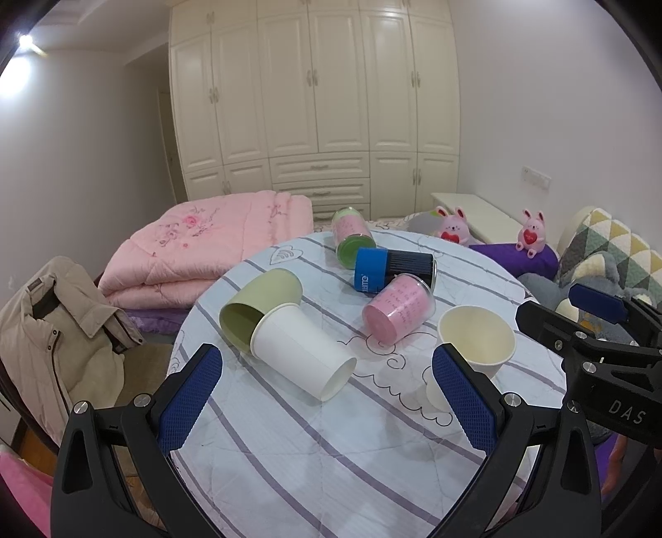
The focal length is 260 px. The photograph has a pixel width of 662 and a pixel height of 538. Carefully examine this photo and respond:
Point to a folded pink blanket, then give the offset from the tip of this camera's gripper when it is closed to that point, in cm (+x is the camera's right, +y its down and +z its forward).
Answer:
(207, 248), offset (-44.4, -12.3, 75.3)

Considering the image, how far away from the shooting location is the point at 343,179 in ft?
6.366

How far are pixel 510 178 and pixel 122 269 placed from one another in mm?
2080

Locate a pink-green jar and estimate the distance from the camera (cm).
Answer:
(352, 235), 39.5 cm

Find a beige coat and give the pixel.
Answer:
(54, 331)

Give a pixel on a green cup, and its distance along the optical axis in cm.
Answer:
(257, 306), 24.7 cm

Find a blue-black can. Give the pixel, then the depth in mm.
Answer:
(395,268), 328 mm

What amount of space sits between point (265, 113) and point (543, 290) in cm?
201.0

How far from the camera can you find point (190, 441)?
0.583ft

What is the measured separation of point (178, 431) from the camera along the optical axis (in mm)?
61

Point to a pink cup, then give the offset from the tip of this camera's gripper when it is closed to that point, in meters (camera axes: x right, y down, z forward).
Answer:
(399,308), offset (0.080, 0.005, 0.134)

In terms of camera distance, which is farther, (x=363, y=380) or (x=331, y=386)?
(x=363, y=380)

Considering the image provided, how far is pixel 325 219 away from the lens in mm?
2118

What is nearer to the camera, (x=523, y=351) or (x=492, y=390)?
(x=492, y=390)

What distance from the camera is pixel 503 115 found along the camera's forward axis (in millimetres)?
1081

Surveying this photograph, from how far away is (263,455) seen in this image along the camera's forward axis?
0.174 metres

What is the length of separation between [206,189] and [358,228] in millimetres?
1998

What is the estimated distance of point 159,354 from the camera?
0.630 m

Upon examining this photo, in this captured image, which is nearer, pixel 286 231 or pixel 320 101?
pixel 286 231

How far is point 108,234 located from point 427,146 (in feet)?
10.005

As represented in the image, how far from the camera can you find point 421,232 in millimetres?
1171

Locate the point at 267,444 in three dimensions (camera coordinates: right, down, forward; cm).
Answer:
(-5.2, 15.3, 18.4)

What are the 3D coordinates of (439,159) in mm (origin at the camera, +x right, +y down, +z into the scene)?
(937, -923, 1813)
